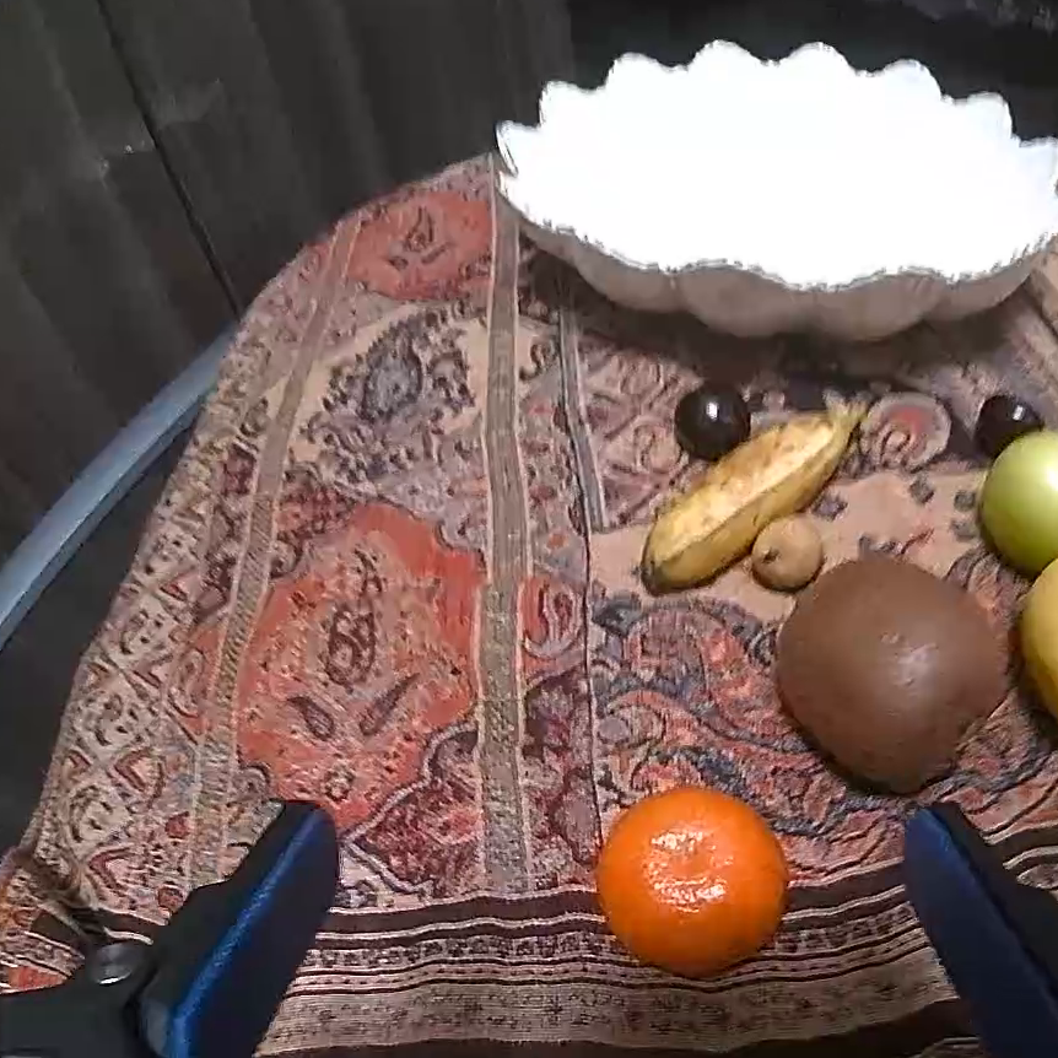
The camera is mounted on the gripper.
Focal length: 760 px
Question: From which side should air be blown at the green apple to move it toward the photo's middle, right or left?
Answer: right

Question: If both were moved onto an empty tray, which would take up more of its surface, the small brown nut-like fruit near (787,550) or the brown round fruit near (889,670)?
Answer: the brown round fruit

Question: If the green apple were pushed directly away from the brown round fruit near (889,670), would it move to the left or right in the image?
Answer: right

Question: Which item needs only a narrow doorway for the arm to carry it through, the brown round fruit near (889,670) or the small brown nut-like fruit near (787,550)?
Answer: the small brown nut-like fruit

